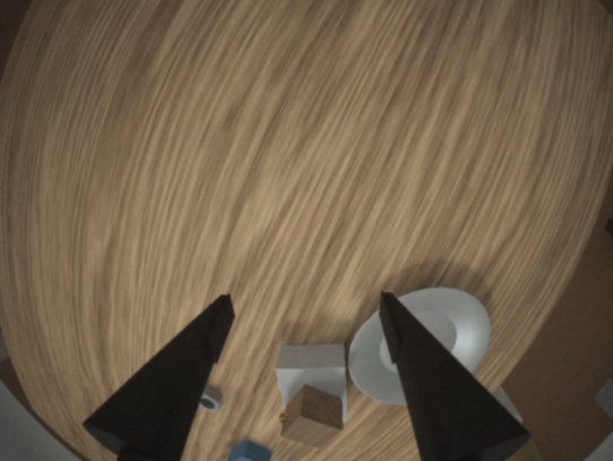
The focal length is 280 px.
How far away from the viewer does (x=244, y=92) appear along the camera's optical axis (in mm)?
217

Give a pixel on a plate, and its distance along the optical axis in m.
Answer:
[441,317], 0.243 m

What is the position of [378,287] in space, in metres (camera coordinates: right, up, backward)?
(0.066, -0.053, -0.245)

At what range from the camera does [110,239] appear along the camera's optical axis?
26.4 cm

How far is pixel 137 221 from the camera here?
25.5 centimetres

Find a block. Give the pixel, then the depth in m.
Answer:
(312, 417), 0.197 m

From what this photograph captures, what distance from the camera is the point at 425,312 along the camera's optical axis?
0.24 metres

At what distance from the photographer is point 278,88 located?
0.21 m

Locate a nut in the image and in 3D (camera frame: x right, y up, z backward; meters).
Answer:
[214, 397], at (-0.117, -0.205, -0.286)

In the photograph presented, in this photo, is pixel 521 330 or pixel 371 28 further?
pixel 521 330

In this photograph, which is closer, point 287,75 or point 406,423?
point 287,75

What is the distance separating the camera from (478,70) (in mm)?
189

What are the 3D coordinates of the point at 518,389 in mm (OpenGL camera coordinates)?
(1105, -866, -982)

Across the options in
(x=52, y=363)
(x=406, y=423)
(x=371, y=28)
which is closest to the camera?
(x=371, y=28)

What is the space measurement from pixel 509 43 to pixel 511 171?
0.446 ft

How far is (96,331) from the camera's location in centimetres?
30.4

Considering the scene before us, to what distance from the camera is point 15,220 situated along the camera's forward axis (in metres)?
0.29

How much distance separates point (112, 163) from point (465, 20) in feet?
1.28

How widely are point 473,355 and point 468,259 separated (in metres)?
0.11

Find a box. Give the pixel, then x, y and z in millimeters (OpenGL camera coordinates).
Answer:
(312,370), at (4, -128, -230)

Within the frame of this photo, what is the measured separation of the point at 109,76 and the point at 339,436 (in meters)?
0.53
